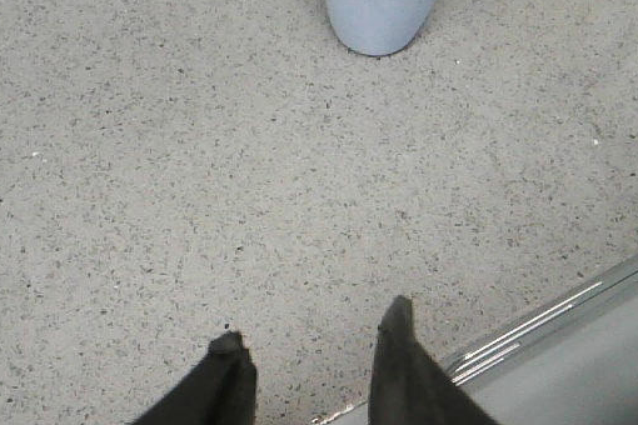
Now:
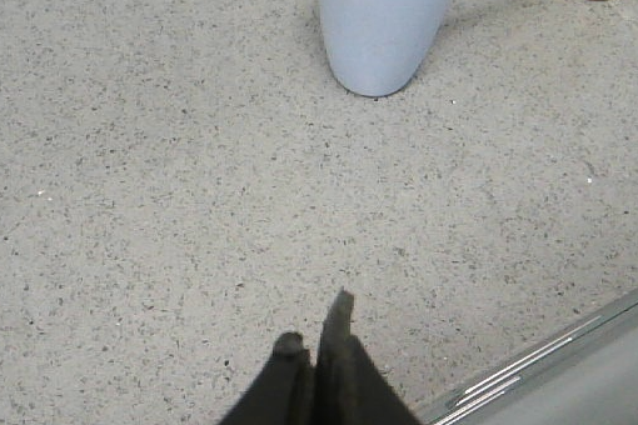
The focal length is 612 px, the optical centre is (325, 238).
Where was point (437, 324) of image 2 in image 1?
[439, 287]
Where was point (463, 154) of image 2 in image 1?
[467, 115]
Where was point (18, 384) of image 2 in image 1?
[16, 346]
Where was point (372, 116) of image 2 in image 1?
[373, 76]
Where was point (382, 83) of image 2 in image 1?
[384, 41]
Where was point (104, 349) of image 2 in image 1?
[103, 312]
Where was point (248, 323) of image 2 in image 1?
[248, 286]
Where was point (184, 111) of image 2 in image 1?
[181, 71]
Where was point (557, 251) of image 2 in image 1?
[561, 214]
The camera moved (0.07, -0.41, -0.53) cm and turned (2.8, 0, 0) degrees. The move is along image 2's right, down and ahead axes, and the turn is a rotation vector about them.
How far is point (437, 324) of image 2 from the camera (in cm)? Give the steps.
Match in image 1: (439, 287)
Lens distortion: small
Corrected for the turn = (439, 287) rotated by (-2.8, 0, 0) degrees = (440, 317)
Shift in y = 317 - 324 = -7 px, too small to triangulate
Depth: about 31.9 cm
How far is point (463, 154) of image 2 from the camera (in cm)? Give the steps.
Match in image 1: (467, 115)
Lens distortion: small
Corrected for the turn = (467, 115) rotated by (-2.8, 0, 0) degrees = (466, 146)
Shift in y = 146 - 154 = -8 px, too small to triangulate
Depth: about 36.9 cm
